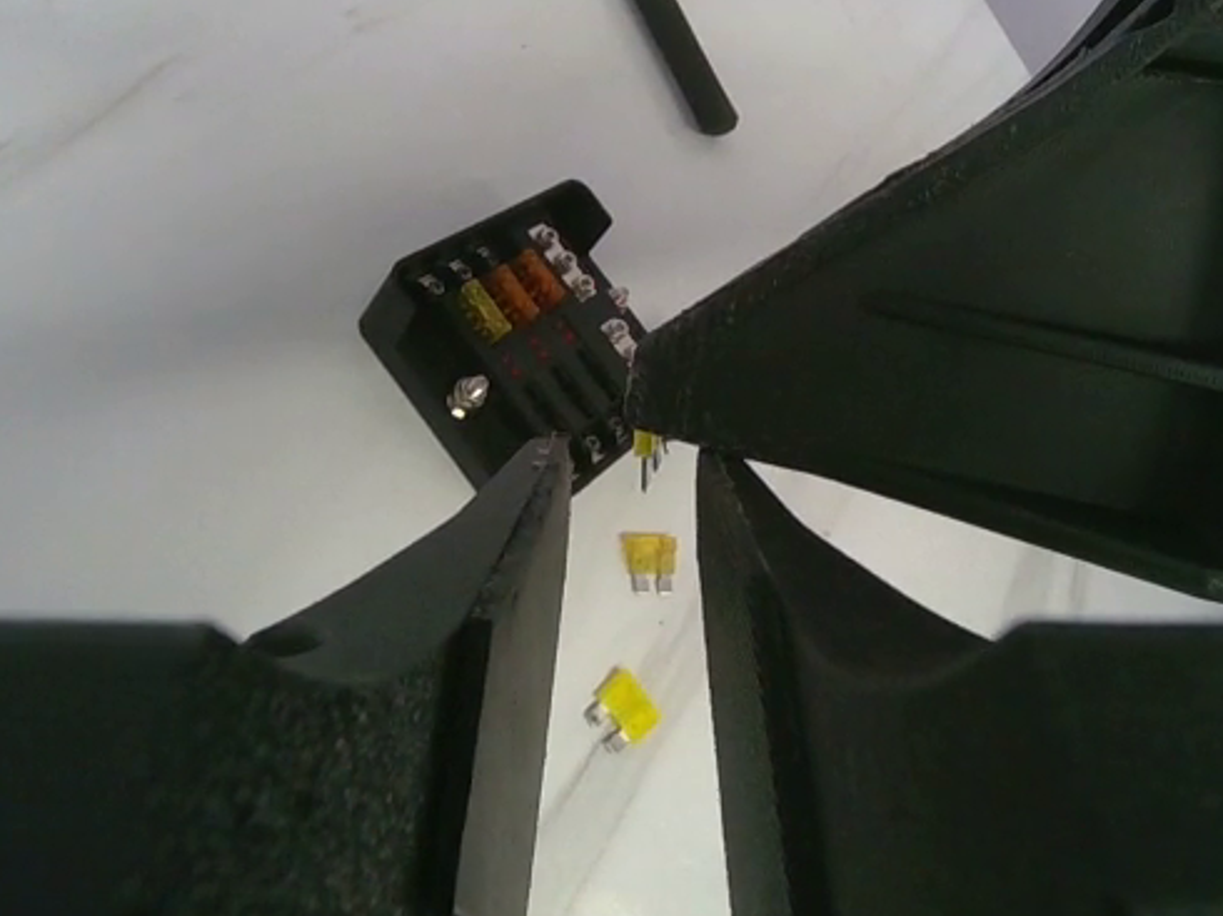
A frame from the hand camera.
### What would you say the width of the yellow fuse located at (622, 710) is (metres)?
Around 0.018 metres

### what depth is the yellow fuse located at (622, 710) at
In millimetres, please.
Around 290 millimetres

